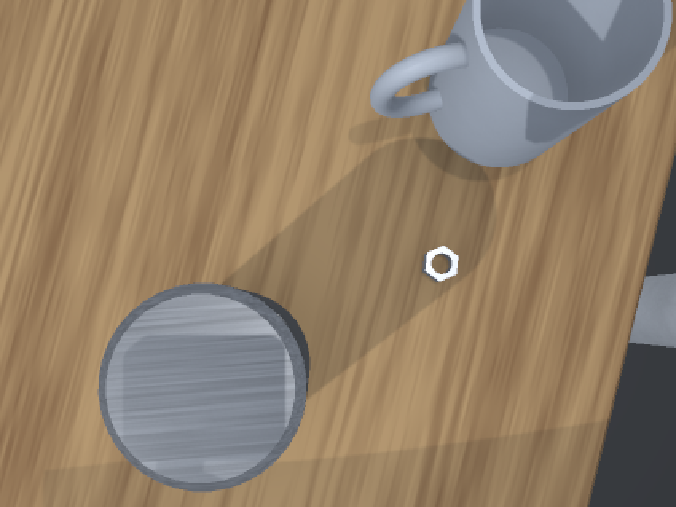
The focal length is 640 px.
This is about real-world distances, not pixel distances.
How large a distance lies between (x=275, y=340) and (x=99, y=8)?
225 mm

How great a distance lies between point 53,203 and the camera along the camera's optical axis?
1.097 ft

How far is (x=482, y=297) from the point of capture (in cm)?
33.7

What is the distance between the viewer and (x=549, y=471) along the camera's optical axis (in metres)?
0.330

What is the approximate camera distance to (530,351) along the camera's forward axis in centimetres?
33.6

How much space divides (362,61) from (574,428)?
0.221m

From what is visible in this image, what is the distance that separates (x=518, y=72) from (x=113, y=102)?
0.212m

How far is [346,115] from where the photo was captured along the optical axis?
34.3 cm

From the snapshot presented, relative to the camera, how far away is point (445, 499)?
327 mm

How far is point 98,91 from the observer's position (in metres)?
0.340

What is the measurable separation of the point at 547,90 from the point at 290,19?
13.9cm

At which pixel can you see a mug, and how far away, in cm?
(547,34), 33.7 cm

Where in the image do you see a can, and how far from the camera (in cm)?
[204,386], 22.1 cm

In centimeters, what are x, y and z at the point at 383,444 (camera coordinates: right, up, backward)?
(2.4, -9.9, -32.9)

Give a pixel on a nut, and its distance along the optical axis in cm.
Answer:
[450,259], 33.2 cm

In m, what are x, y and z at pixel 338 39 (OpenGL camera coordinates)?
(0.000, 0.112, -0.347)

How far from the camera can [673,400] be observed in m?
1.196
